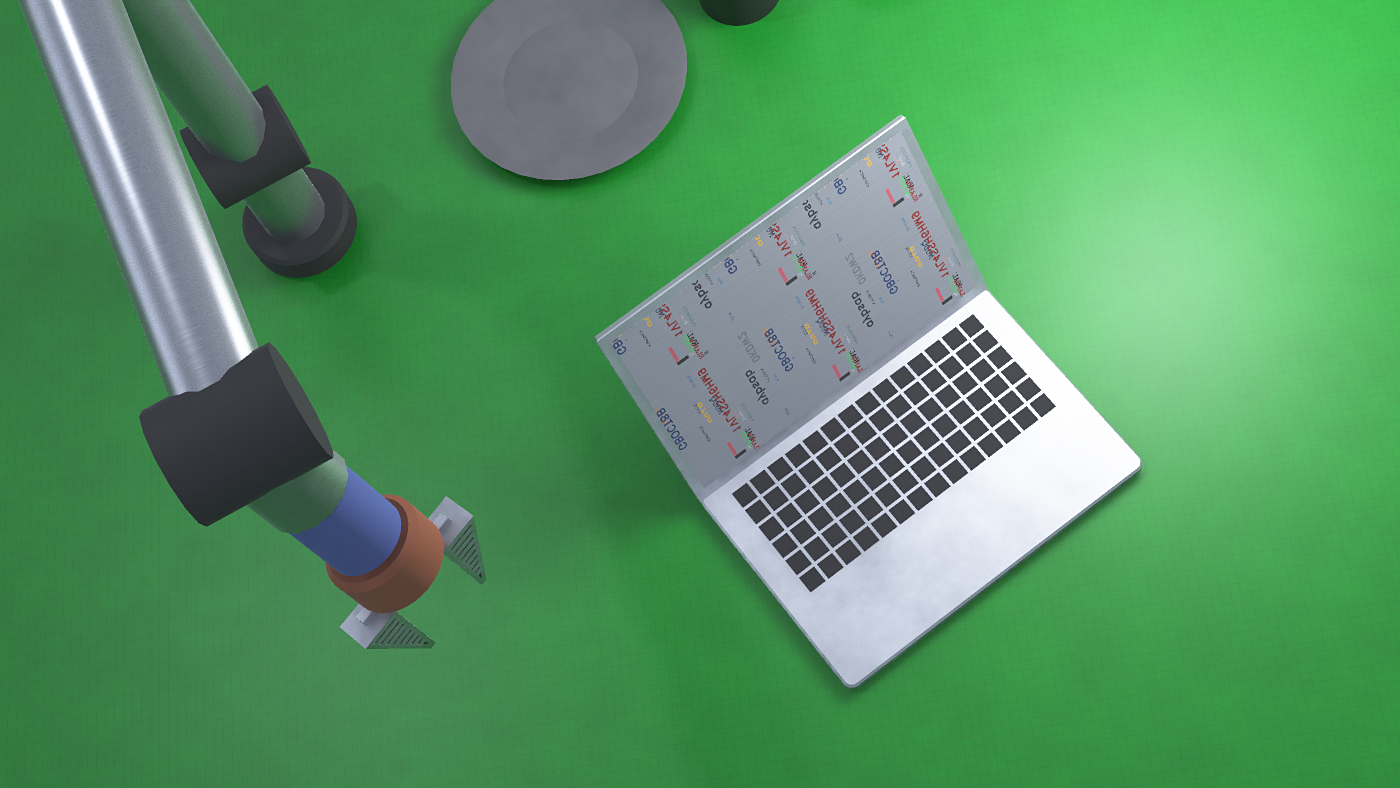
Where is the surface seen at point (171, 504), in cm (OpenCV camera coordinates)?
(-47.2, 9.9, 179.7)

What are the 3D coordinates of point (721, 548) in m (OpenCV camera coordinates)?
(0.018, 0.132, 1.714)

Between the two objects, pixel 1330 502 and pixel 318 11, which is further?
pixel 318 11

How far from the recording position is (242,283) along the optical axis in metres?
1.87

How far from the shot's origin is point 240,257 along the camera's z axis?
6.169 ft

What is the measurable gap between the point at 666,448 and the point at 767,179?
0.988ft

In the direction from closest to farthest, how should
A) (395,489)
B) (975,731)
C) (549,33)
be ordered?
(975,731) → (395,489) → (549,33)

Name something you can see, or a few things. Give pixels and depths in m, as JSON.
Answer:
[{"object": "laptop", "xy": [864, 408], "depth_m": 1.729}]

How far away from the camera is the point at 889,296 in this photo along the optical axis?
1714mm

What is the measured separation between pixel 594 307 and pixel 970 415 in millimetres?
354

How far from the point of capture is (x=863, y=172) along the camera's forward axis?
1.65 meters

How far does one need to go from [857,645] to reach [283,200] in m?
0.64

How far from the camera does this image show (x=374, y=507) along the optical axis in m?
1.24

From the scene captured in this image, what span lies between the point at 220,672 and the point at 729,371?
0.51 meters

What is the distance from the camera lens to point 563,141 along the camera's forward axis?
187.4 cm

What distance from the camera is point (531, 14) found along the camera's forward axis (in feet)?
6.31

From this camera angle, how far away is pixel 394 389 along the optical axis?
180.9cm

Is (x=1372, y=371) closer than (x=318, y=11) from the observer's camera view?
Yes
